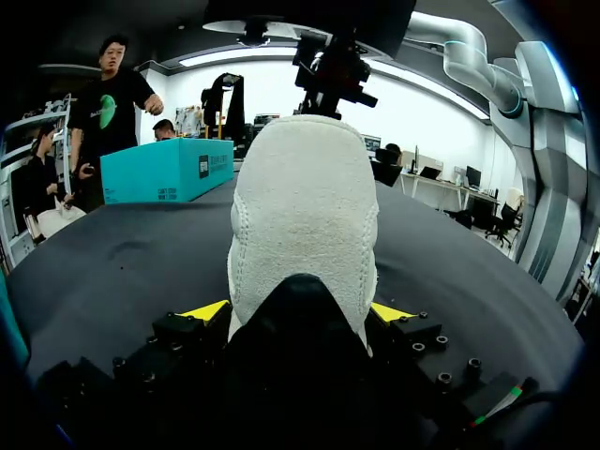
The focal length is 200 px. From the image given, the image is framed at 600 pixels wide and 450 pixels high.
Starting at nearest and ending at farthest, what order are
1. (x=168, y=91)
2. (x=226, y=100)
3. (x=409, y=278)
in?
(x=409, y=278) < (x=226, y=100) < (x=168, y=91)

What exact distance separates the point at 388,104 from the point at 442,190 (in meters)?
2.062

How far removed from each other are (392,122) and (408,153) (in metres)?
0.605

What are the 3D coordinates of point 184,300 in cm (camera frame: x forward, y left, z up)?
(13.2, 9.1, -5.7)

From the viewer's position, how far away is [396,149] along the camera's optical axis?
6.245ft

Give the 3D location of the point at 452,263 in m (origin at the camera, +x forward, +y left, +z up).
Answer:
(0.206, -0.208, -0.046)

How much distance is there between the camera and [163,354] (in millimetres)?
47

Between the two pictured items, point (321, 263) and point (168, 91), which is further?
point (168, 91)

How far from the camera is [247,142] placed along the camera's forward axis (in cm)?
245.8

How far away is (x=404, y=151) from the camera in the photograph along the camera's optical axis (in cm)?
289.8

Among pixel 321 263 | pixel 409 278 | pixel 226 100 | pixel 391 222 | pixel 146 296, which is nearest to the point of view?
pixel 321 263

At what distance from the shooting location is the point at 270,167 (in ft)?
0.251

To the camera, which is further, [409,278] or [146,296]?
[409,278]

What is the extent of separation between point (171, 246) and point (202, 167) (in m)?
0.287

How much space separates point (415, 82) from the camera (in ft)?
7.319

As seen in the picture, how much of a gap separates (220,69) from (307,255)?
3833 millimetres

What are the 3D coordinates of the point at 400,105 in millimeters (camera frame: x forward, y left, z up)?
(2607, -1778, 2161)

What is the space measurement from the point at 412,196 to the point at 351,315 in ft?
11.136

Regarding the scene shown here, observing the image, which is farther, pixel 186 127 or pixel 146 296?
pixel 186 127

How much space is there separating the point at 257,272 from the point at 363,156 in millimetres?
67

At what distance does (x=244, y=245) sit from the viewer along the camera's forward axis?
0.255 ft

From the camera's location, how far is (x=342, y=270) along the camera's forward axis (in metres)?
0.076

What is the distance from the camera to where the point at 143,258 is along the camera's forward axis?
0.173m
